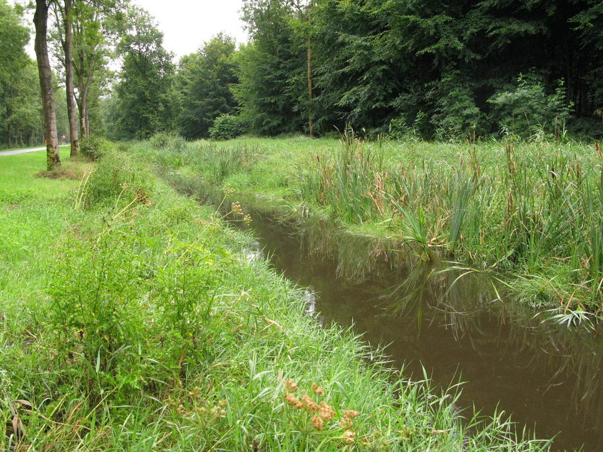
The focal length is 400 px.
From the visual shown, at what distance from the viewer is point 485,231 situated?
493cm

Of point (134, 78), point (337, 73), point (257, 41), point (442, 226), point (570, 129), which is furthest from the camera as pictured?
point (134, 78)

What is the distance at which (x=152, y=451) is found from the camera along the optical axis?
1647mm

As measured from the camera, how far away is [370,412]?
206 centimetres

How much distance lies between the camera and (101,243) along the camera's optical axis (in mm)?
2082

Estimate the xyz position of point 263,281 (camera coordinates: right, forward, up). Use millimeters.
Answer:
(-382, 4020, -559)

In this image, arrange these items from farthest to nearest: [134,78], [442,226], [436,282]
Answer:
1. [134,78]
2. [442,226]
3. [436,282]

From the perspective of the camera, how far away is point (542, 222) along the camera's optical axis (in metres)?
4.30

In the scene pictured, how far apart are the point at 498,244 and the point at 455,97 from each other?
12.9 metres

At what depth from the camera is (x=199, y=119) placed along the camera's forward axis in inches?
1629

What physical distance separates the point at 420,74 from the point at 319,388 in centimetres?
2010

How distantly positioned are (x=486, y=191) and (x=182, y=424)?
15.0 ft

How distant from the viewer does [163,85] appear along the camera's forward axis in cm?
3916

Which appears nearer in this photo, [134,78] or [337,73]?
[337,73]

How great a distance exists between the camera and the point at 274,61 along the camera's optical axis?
95.1 feet

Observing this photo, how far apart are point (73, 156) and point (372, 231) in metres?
13.5

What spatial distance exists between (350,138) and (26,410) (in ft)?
21.9

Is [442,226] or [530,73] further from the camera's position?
[530,73]

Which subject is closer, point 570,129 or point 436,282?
point 436,282

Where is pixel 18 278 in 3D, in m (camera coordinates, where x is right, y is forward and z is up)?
(-2.34, 3.28, -0.44)

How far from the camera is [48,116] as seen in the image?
1020cm

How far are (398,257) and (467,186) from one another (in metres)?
1.30

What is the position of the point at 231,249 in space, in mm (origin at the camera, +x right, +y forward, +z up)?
(-903, 5141, -309)
